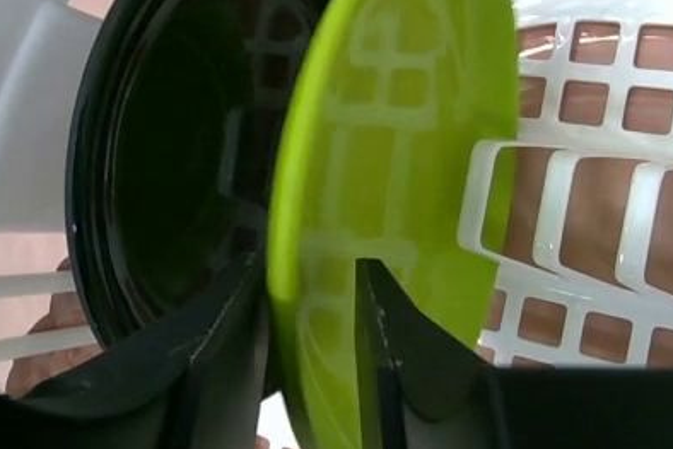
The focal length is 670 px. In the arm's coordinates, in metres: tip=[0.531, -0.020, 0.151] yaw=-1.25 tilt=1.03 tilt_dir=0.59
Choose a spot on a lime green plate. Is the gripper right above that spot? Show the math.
Lime green plate: at (407, 82)
Where the gripper would land: (309, 267)
Gap right in the image ≈ 0.012 m
Gap up in the image ≈ 0.048 m
Image right, in the arm's axes = (cos(yaw), sin(yaw)) = (cos(-1.25), sin(-1.25)) = (0.315, -0.949)
Image up, in the arm's axes = (-sin(yaw), cos(yaw)) = (0.949, 0.315)
Move = gap right × image right + gap up × image up = 0.012 × (0.315, -0.949) + 0.048 × (0.949, 0.315) = (0.049, 0.004) m
Target = tip + move = (0.531, -0.020) + (0.049, 0.004) = (0.580, -0.016) m
Distance to move = √(0.049² + 0.004²) = 0.049 m
Lined up (within 0.02 m)? 0.049 ≥ 0.02, so no
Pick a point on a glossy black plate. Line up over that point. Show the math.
Glossy black plate: at (205, 33)
Where the gripper would land: (309, 267)
Gap right in the image ≈ -0.029 m
Gap up in the image ≈ 0.057 m
Image right, in the arm's axes = (cos(yaw), sin(yaw)) = (cos(-1.25), sin(-1.25)) = (0.315, -0.949)
Image up, in the arm's axes = (-sin(yaw), cos(yaw)) = (0.949, 0.315)
Move = gap right × image right + gap up × image up = -0.029 × (0.315, -0.949) + 0.057 × (0.949, 0.315) = (0.045, 0.045) m
Target = tip + move = (0.531, -0.020) + (0.045, 0.045) = (0.576, 0.025) m
Distance to move = √(0.045² + 0.045²) = 0.064 m
Lined up before moving (within 0.02 m)? 0.064 ≥ 0.02, so no
